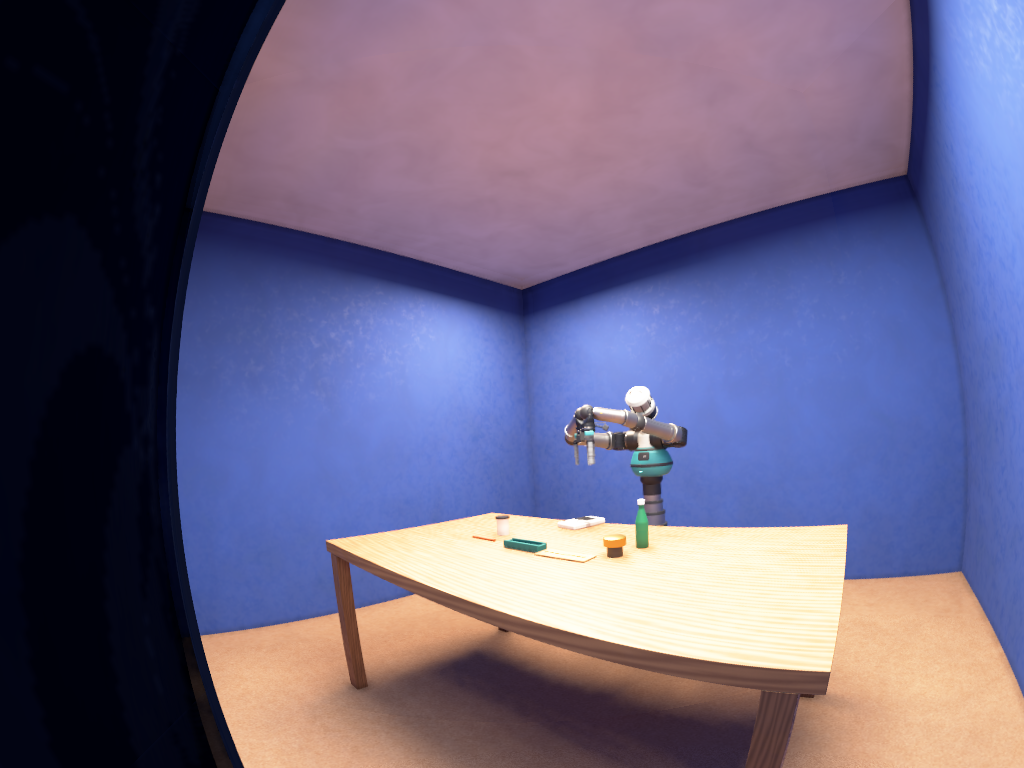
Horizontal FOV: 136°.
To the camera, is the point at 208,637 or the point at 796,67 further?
the point at 208,637

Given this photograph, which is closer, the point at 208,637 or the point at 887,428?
the point at 208,637

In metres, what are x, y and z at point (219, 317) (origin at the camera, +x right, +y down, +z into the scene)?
(-1.833, -0.417, 2.251)

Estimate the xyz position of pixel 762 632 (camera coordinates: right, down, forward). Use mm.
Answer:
(493, 489, 651)

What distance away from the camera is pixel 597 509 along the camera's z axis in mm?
3593

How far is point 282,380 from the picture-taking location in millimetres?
2532

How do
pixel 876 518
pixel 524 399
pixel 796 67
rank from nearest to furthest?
pixel 796 67
pixel 876 518
pixel 524 399

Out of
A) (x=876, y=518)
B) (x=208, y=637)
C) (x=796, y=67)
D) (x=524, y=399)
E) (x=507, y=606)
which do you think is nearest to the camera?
(x=507, y=606)

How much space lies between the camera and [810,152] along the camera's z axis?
1.902m

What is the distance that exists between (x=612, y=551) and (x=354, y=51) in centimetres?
214.5

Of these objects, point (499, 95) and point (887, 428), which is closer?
point (499, 95)

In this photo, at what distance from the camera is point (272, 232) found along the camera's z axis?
2.550 m

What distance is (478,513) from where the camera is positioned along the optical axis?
3572 millimetres

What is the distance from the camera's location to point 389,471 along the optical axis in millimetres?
3026

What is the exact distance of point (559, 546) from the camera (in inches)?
62.56

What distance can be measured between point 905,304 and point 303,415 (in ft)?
13.319

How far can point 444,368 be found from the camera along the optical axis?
11.573 ft

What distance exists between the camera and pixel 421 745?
46.99 inches

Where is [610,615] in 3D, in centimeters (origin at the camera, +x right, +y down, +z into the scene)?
(22.8, 53.5, 88.1)

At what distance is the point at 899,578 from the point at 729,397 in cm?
185.0

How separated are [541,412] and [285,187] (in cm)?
293.3

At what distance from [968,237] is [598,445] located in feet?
7.708

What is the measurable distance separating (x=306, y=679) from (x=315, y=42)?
9.293ft
